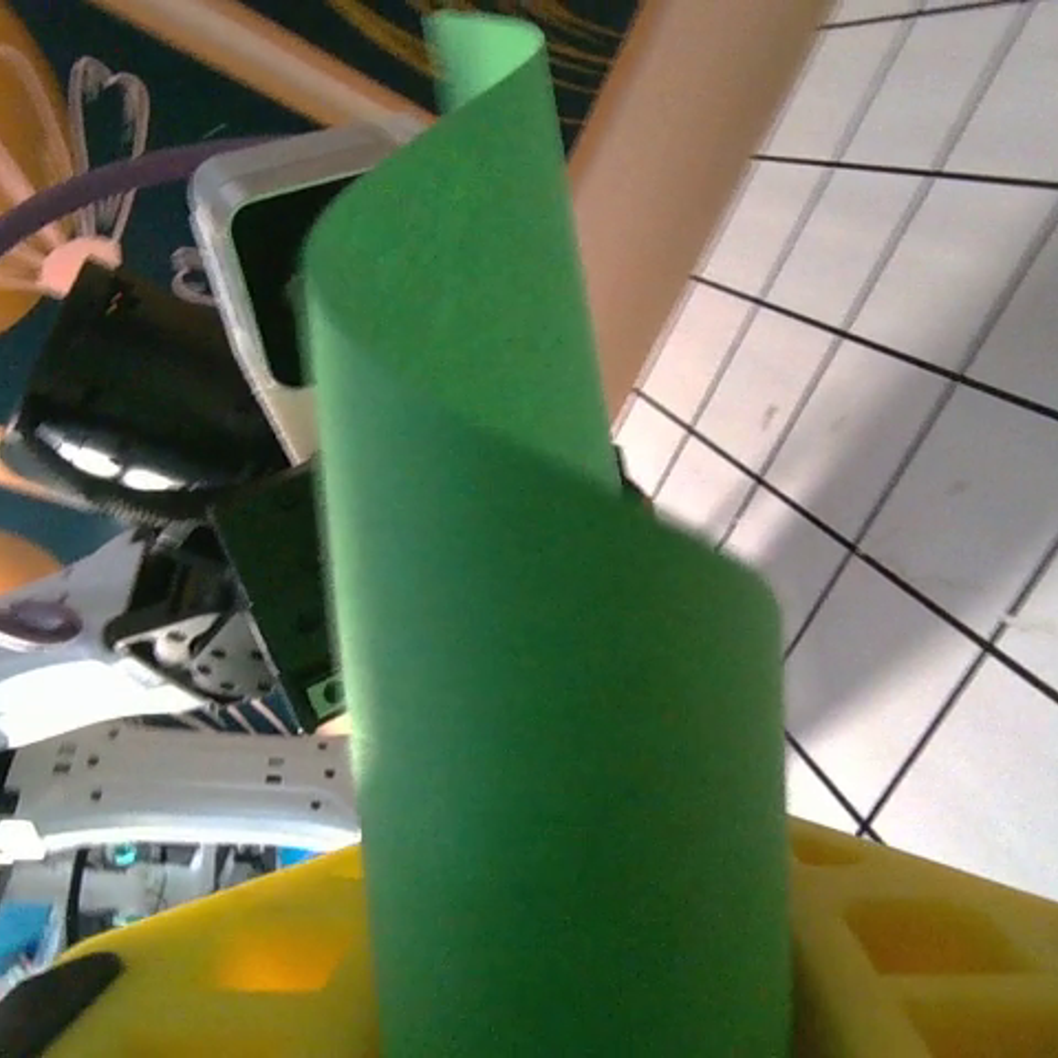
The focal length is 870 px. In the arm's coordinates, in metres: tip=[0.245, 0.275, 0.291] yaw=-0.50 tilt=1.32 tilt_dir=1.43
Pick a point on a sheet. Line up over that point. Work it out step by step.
Sheet: at (530, 662)
Going straight down, the gripper lands: right of the image
Error right in the image ≈ 0.039 m (measured in the arm's xy plane; from this camera angle, the point appears left of the landing spot)
Error up in the image ≈ -0.006 m
Image right, in the arm's axes = (cos(yaw), sin(yaw)) = (cos(-0.50), sin(-0.50)) = (0.878, -0.479)
Image up, in the arm's axes = (-sin(yaw), cos(yaw)) = (0.479, 0.878)
Move = error right * image right + error up * image up = 0.039 * (0.878, -0.479) + (-0.006) * (0.479, 0.878) = (0.031, -0.024) m
New position = tip + move = (0.245, 0.275) + (0.031, -0.024) = (0.276, 0.251) m
Length of the move = sqrt(0.031^2 + (-0.024)^2) = 0.039 m
Lined up to begin with (within 0.02 m)? 0.039 >= 0.02, so no
